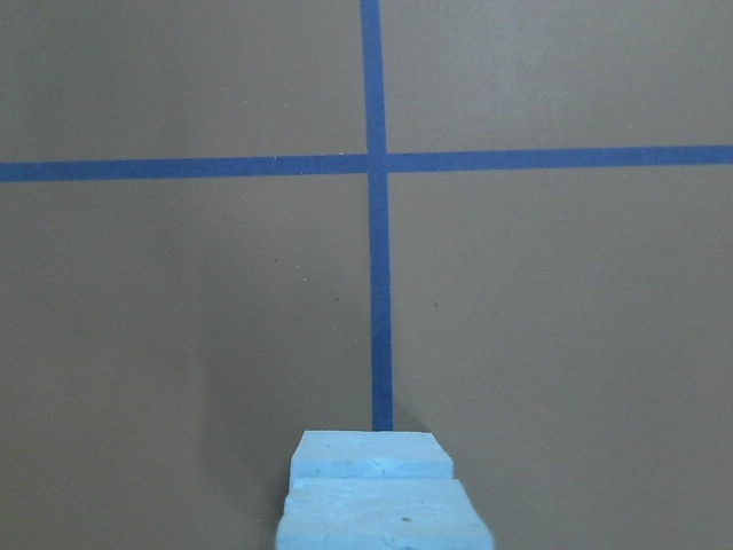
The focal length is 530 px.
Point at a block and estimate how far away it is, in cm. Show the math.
Location: (332, 515)
Edge pixels: (284, 513), (475, 513)
Apparent size = 475 - 284 = 191 px
Actual size: about 5.8 cm
Distance = focal length * actual size / apparent size = 530 * 5.8 / 191 = 16.1 cm
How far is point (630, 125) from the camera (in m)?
0.278
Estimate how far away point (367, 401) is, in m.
0.263
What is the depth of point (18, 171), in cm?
27.2
